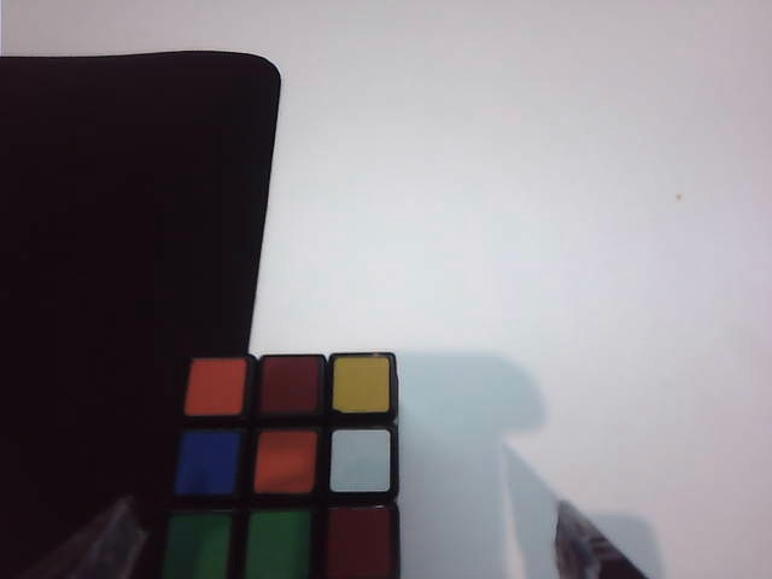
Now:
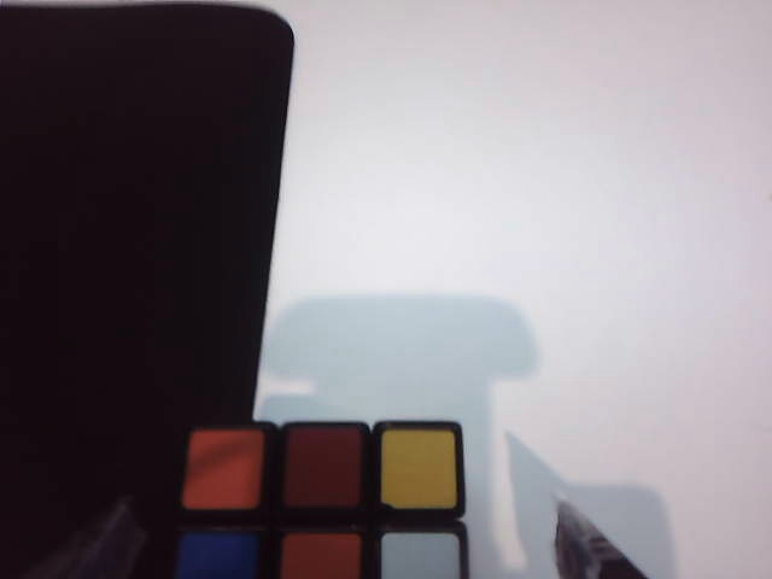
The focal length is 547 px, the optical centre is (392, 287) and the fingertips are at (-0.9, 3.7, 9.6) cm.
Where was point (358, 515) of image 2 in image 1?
[316, 418]
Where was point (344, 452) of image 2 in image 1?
[306, 375]
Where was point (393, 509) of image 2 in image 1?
[342, 413]
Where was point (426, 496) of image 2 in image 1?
[366, 404]
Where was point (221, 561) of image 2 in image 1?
[212, 452]
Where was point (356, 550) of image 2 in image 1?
[313, 442]
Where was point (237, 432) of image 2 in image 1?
[226, 361]
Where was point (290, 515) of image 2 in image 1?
[264, 420]
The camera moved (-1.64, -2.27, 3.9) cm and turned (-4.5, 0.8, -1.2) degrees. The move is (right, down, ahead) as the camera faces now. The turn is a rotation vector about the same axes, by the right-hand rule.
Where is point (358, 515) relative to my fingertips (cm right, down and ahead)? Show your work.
Match in image 1: (316, 418)
Lens distortion: small
Corrected for the turn = (316, 418) rotated by (4.5, -0.8, 1.2) degrees = (307, 372)
Disparity in y = 372 - 515 = -143 px
Pixels from centre = 372 - 287 = 85 px
Depth = (focal length * move down - pixels from centre * move ahead) / disparity = (547 * (-2.27) - 85 * 3.9) / (-143) = (-1241.69 - 331.5) / (-143) = -1573.19 / (-143) = 11.0 cm
Right of the camera = (x - centre x) * depth / focal length = (358 - 392) * 11.0 / 547 = -0.7 cm
Down from the camera = (y - centre y) * depth / focal length = (515 - 287) * 11.0 / 547 = 4.6 cm
Offset = (right, down, depth) - fingertips = (-0.7, 4.6, 11.0) - (-0.9, 3.7, 9.6) = (0.2, 0.9, 1.4) cm
Between the fingers? maybe
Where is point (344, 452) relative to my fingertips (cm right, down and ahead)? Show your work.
Match in image 1: (306, 375)
Lens distortion: small
Corrected for the turn = (306, 375) rotated by (4.5, -0.8, 1.2) degrees = (298, 330)
Disparity in y = 330 - 452 = -122 px
Pixels from centre = 330 - 287 = 43 px
Depth = (focal length * move down - pixels from centre * move ahead) / disparity = (547 * (-2.27) - 43 * 3.9) / (-122) = (-1241.69 - 167.7) / (-122) = -1409.39 / (-122) = 11.6 cm
Right of the camera = (x - centre x) * depth / focal length = (344 - 392) * 11.6 / 547 = -1.0 cm
Down from the camera = (y - centre y) * depth / focal length = (452 - 287) * 11.6 / 547 = 3.5 cm
Offset = (right, down, depth) - fingertips = (-1.0, 3.5, 11.6) - (-0.9, 3.7, 9.6) = (-0.1, -0.2, 2.0) cm
Between the fingers? no
